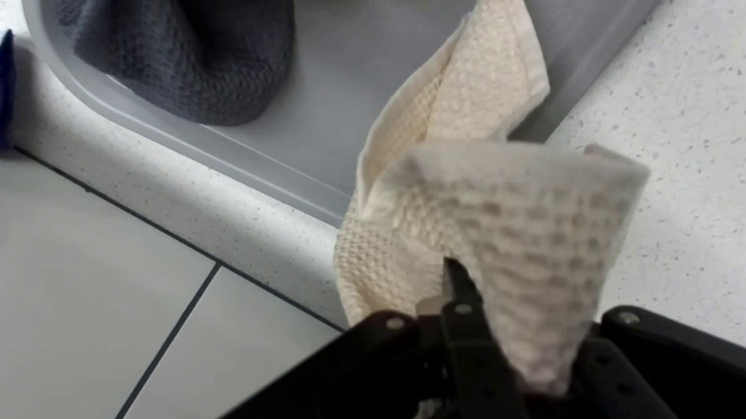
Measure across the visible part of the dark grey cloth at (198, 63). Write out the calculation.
True size ≈ 10.4 cm
Opposite edges: (85, 63), (292, 63)
Apparent size = 292 - 85 = 207 px
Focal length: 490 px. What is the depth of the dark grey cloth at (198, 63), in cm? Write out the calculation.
Distance = focal length × true size / apparent size = 490 × 10.4 / 207 = 24.6 cm
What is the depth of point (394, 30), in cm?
26.6
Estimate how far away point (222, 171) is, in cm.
34.0
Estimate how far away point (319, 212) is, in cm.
34.8
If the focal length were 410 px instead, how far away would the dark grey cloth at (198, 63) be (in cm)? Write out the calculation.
Distance = focal length × true size / apparent size = 410 × 10.4 / 207 = 20.6 cm
